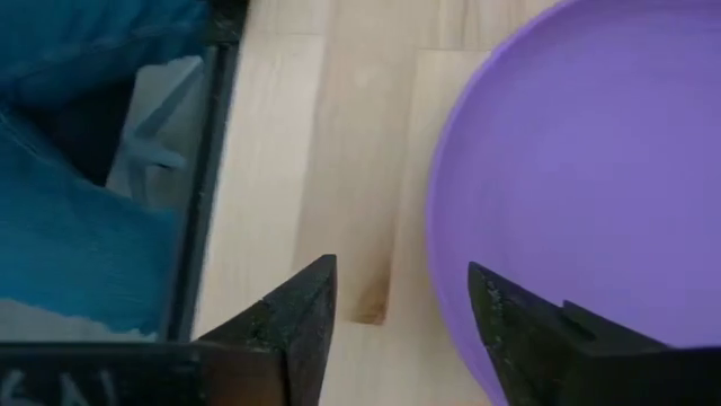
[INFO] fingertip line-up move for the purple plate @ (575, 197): right by 0.081m and up by 0.004m
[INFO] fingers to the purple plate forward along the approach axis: 0.052m
